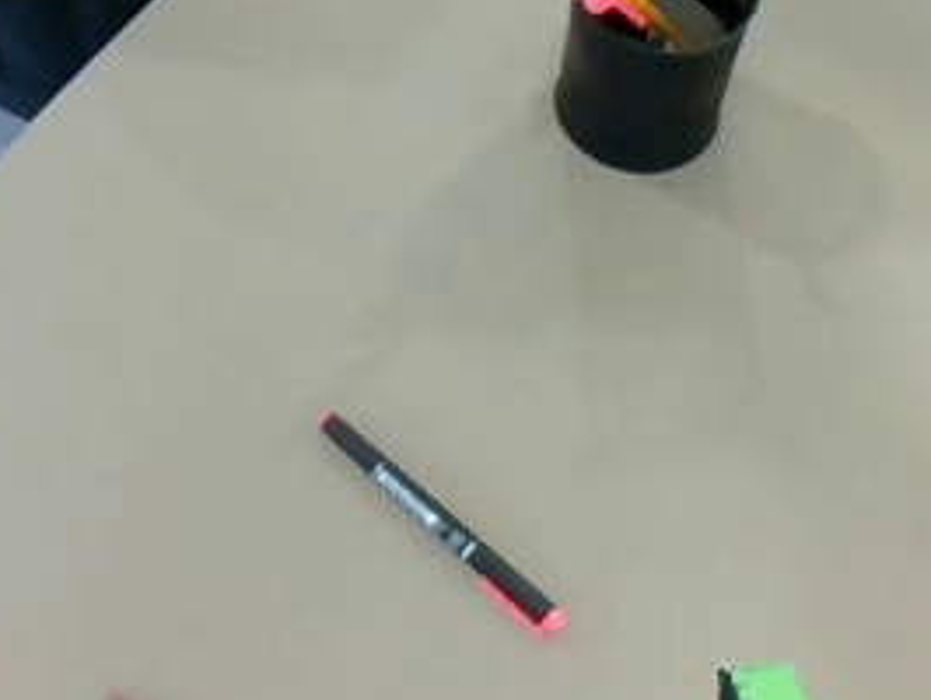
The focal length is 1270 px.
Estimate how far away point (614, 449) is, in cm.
54.5
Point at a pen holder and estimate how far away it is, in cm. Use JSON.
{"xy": [638, 103], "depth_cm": 55.0}
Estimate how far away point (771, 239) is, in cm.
57.8
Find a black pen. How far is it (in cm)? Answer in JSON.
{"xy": [421, 505], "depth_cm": 53.2}
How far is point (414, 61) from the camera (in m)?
0.626
